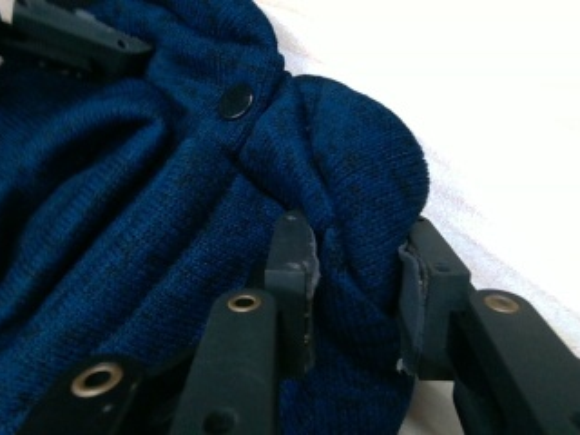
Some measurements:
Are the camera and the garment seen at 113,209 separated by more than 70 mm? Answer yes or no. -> yes
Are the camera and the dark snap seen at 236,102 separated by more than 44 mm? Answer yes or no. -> yes
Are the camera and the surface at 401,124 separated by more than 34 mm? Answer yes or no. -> yes
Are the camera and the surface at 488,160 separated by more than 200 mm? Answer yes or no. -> no
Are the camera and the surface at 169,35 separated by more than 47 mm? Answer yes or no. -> yes
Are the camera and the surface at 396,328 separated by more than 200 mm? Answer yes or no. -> no
